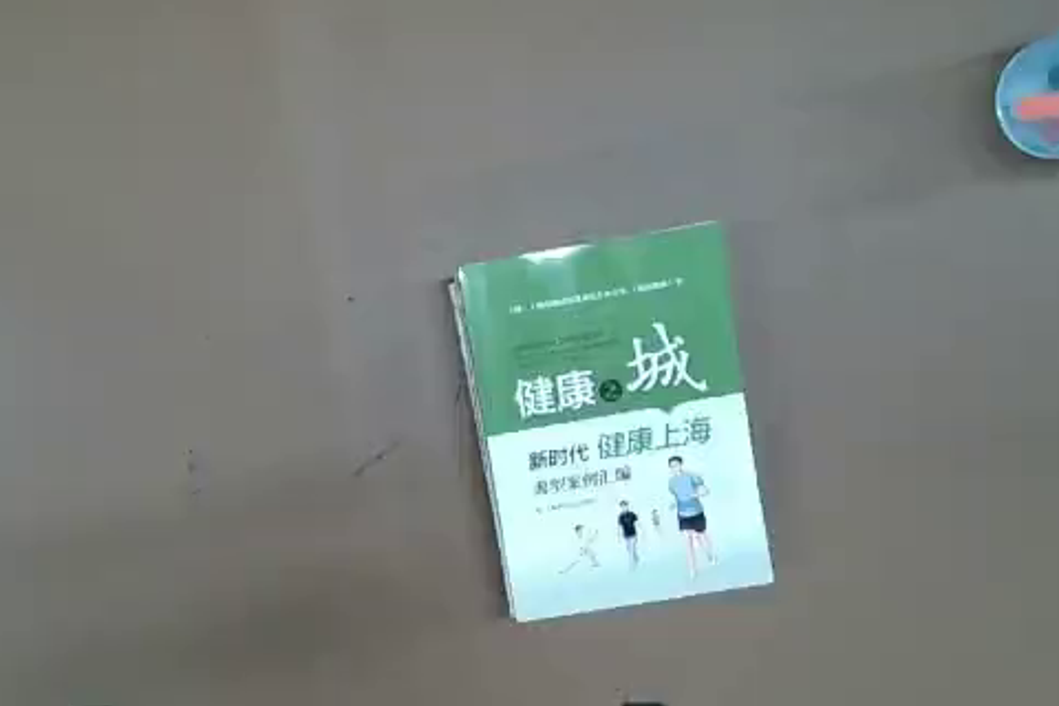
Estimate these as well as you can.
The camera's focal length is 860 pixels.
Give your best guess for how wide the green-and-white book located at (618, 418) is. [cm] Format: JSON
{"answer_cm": 17.6}
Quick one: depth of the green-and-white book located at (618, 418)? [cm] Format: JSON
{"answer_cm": 56.1}
